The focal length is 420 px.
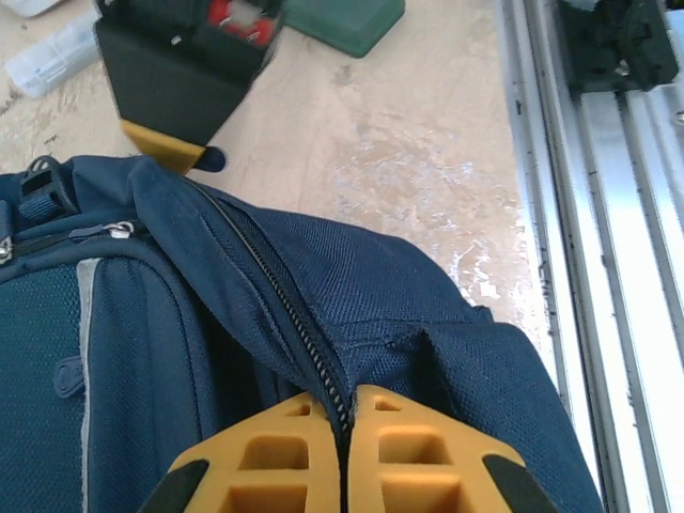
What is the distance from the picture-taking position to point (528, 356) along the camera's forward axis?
10.5 centimetres

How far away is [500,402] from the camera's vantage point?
0.09m

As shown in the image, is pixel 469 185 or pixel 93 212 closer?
pixel 93 212

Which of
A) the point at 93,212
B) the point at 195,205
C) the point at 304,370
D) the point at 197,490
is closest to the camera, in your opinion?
the point at 197,490

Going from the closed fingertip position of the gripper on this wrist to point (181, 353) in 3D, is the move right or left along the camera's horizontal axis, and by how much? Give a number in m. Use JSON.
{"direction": "left", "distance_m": 0.052}

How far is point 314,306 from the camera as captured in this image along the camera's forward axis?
0.327 ft

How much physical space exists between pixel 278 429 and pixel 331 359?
21mm

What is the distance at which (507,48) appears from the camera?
0.33 meters

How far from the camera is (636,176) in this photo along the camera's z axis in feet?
0.89

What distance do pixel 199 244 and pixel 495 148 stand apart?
0.24 metres

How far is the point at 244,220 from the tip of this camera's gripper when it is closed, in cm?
6.0

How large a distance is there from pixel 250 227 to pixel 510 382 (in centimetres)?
7.9

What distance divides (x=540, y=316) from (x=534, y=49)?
21.6 centimetres

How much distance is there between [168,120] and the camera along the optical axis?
0.18 m

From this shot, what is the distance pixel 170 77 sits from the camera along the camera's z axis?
0.16 m

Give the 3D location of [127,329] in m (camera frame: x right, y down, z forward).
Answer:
(-0.075, 0.027, 0.148)

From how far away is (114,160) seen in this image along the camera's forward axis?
19.2 centimetres

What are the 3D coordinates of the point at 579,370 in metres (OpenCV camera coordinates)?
(0.136, 0.066, 0.232)

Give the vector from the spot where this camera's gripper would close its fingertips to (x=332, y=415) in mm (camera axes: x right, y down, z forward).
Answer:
(-2, -5, -17)

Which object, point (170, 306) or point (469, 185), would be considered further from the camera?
point (469, 185)

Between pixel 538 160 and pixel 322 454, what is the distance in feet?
0.91

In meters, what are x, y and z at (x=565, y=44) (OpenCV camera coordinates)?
(0.170, -0.156, 0.307)

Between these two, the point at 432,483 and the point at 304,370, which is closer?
the point at 432,483

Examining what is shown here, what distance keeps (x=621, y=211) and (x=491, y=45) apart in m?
0.16

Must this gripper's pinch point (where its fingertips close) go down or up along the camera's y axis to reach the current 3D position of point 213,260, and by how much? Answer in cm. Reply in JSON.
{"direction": "up", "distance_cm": 3.2}

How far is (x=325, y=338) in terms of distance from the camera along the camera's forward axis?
0.309 ft

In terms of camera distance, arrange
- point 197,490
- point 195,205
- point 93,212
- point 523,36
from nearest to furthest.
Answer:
point 197,490
point 195,205
point 93,212
point 523,36
